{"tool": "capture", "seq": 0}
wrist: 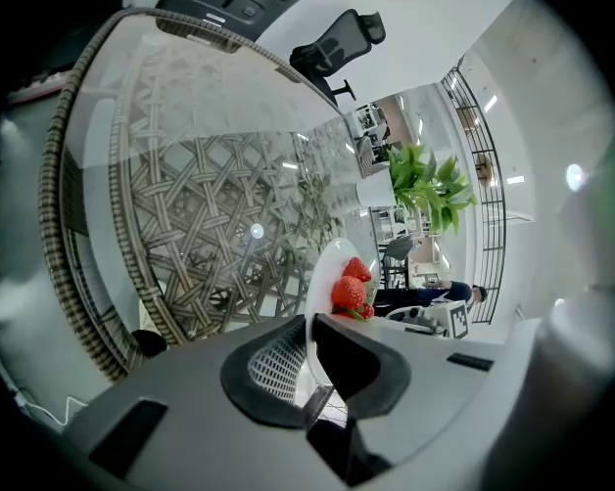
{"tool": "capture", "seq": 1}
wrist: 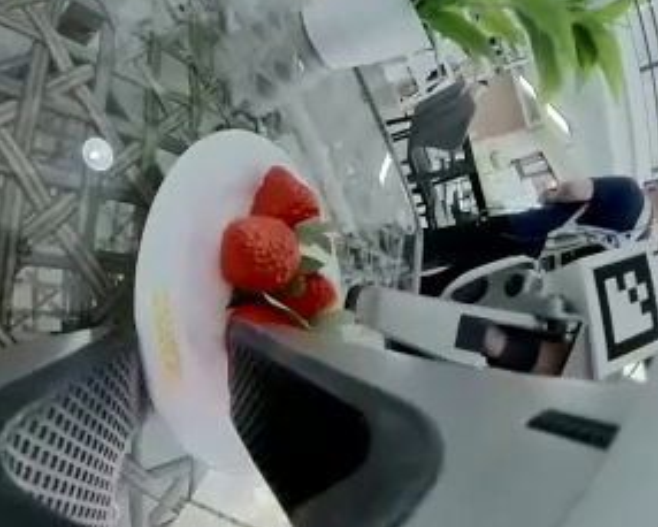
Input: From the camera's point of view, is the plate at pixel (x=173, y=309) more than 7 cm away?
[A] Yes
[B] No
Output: A
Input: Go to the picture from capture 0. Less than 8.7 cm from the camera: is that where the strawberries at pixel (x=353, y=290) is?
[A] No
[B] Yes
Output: A
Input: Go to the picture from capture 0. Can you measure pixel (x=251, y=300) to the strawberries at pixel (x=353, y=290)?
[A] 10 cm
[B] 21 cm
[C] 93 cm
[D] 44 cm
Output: A
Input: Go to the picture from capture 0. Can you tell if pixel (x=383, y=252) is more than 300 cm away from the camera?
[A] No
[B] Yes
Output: A
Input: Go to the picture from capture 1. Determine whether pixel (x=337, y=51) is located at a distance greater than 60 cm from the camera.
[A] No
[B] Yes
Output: A
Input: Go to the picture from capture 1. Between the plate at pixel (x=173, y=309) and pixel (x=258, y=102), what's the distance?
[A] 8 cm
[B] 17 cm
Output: B
